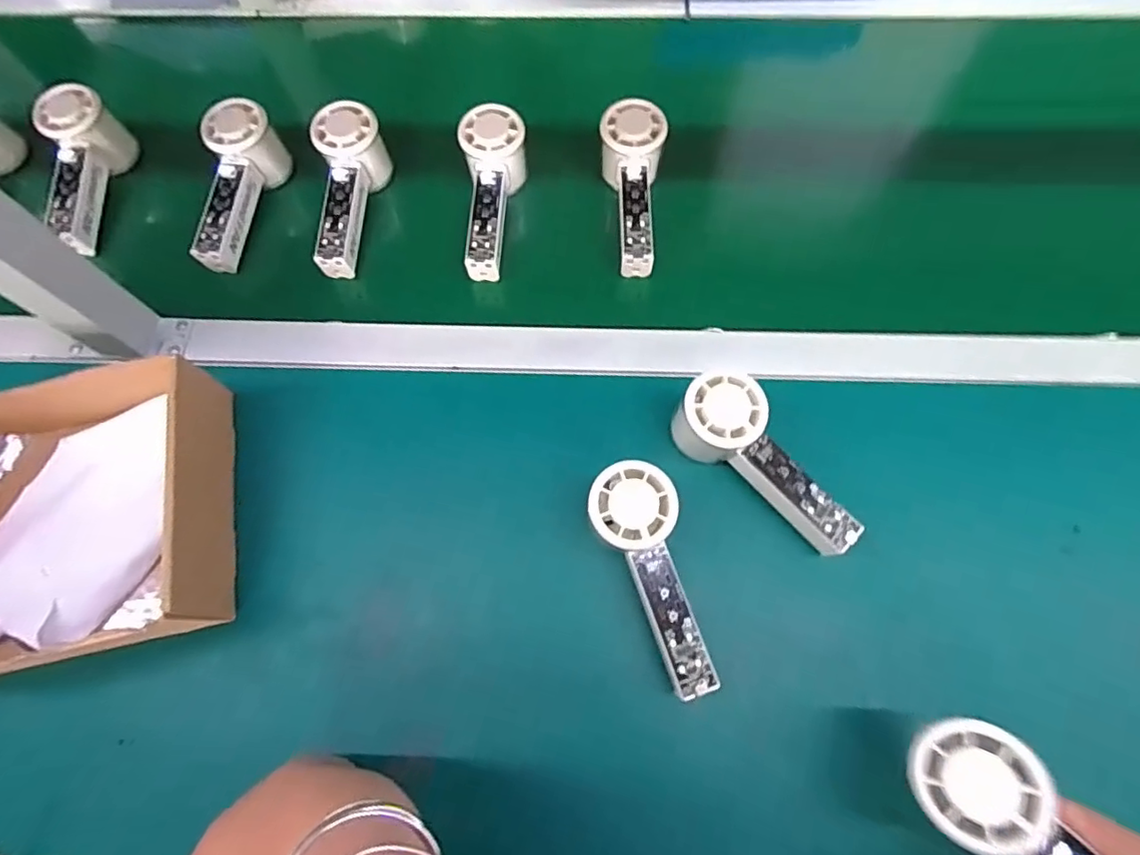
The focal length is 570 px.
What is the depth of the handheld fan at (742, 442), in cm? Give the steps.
Opposite edges: (683, 396), (864, 528)
True size ≈ 16.0 cm
Size in pixels = sqrt((864 - 683)^2 + (528 - 396)^2) = 224 px
Distance from the camera = focal length * true size / size in pixels = 570 * 16.0 / 224 = 40.7 cm
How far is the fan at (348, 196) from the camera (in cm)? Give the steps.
Opposite edges: (348, 100), (352, 279)
True size ≈ 16.2 cm
Size in pixels = sqrt((352 - 348)^2 + (279 - 100)^2) = 179 px
Distance from the camera = focal length * true size / size in pixels = 570 * 16.2 / 179 = 51.6 cm
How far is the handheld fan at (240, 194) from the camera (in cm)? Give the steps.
Opposite edges: (247, 97), (232, 273)
True size ≈ 16.0 cm
Size in pixels = sqrt((247 - 232)^2 + (273 - 97)^2) = 177 px
Distance from the camera = focal length * true size / size in pixels = 570 * 16.0 / 177 = 51.5 cm
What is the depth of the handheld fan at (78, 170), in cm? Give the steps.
Opposite edges: (72, 82), (94, 256)
True size ≈ 16.4 cm
Size in pixels = sqrt((94 - 72)^2 + (256 - 82)^2) = 175 px
Distance from the camera = focal length * true size / size in pixels = 570 * 16.4 / 175 = 53.4 cm
